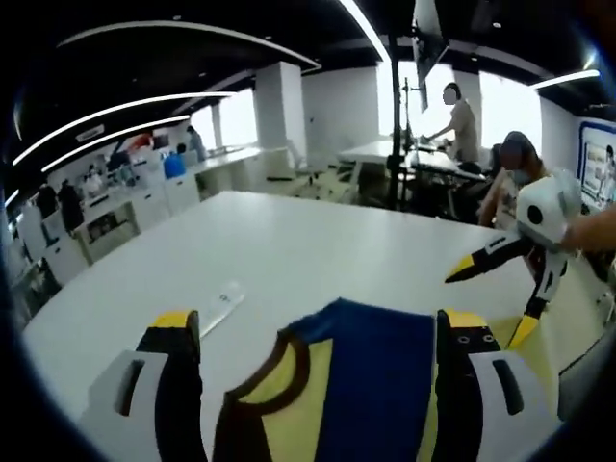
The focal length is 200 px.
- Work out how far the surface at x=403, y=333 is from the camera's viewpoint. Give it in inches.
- Looks like 9.0 in.
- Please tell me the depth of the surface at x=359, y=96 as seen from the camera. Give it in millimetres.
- Somewhere near 3546 mm.
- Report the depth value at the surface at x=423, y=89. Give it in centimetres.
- Looks like 106.6 cm.
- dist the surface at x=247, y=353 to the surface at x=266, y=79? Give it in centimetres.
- roughly 442.5 cm
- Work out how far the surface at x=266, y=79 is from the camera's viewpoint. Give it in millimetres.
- I'd estimate 3219 mm.
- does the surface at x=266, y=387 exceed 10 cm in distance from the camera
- yes
